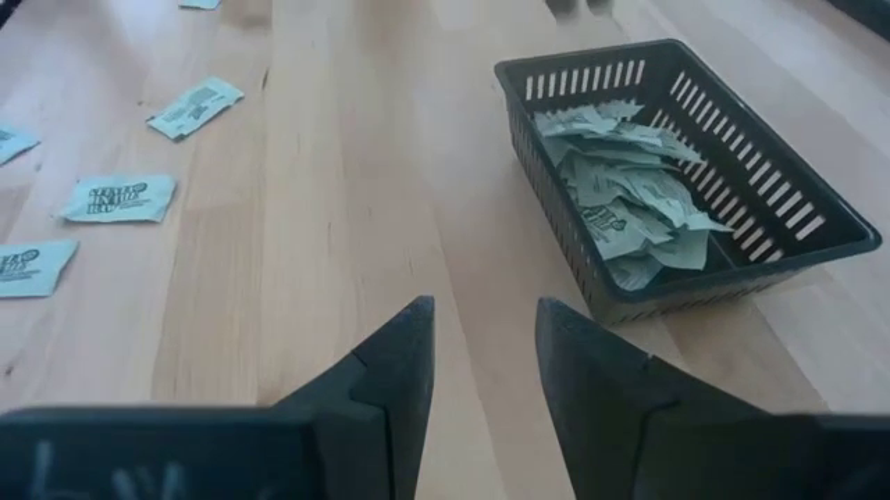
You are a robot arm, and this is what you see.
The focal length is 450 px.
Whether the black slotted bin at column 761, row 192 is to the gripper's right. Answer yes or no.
yes

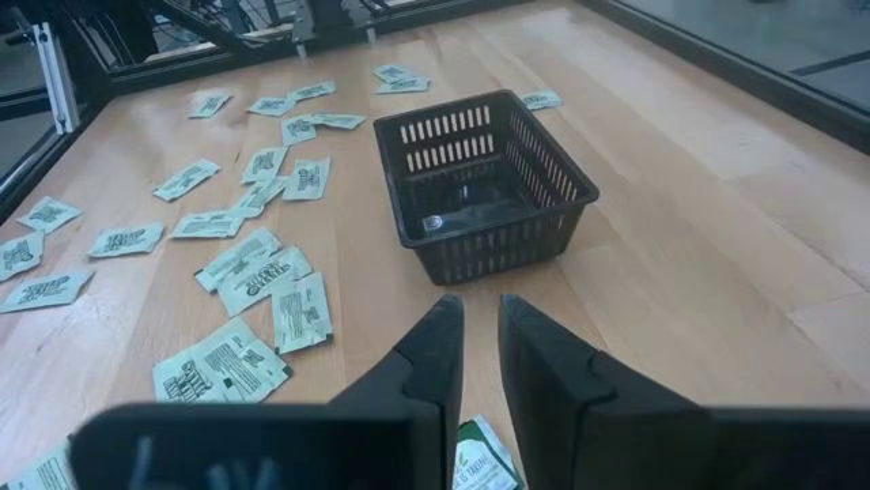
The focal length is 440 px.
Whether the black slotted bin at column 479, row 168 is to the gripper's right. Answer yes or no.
yes

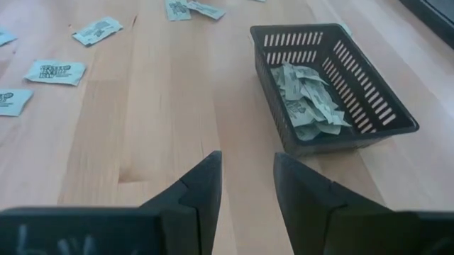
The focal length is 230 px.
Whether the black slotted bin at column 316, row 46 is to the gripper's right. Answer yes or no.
yes

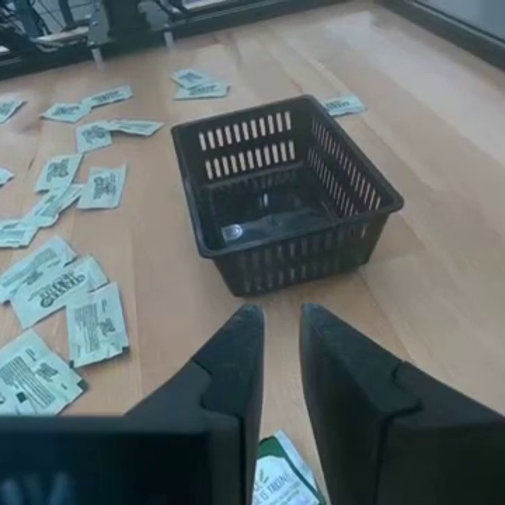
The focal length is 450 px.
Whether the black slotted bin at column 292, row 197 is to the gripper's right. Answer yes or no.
yes

